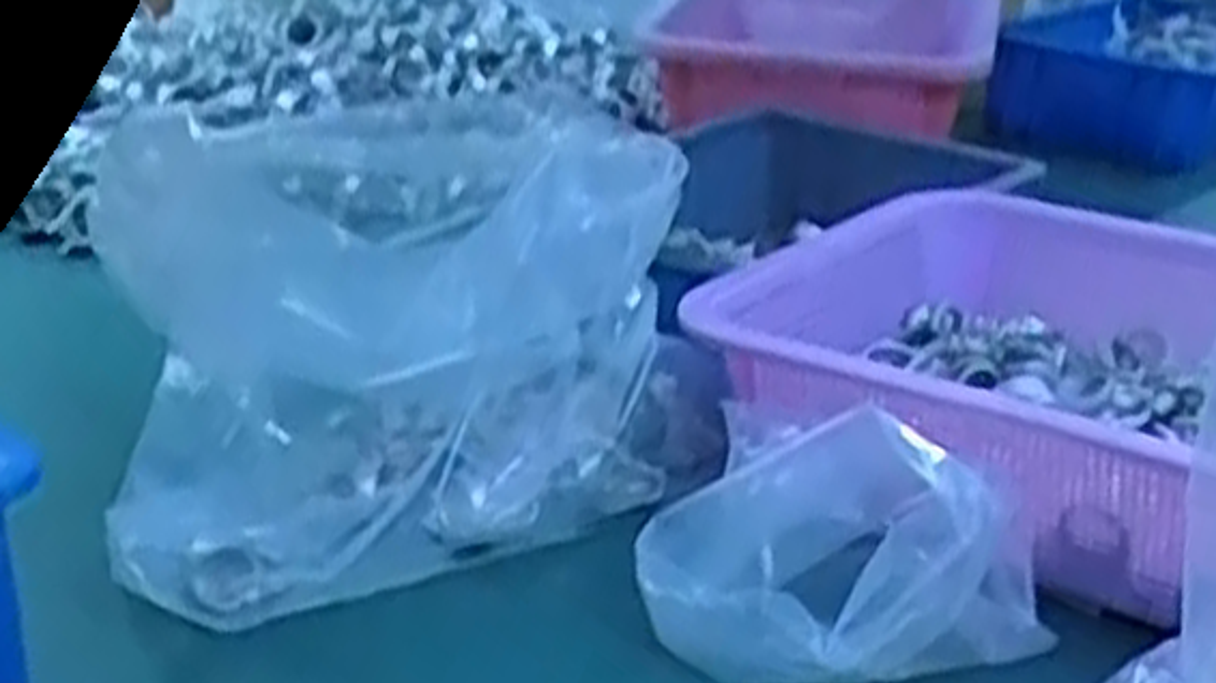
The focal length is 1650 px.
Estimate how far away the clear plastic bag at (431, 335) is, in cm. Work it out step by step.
Endpoints: (89, 210), (676, 210)
True size ≈ 21.2 cm
Size in pixels = 676 - 89 = 587 px
Depth = focal length · true size / size in pixels = 1650 · 21.2 / 587 = 59.6 cm
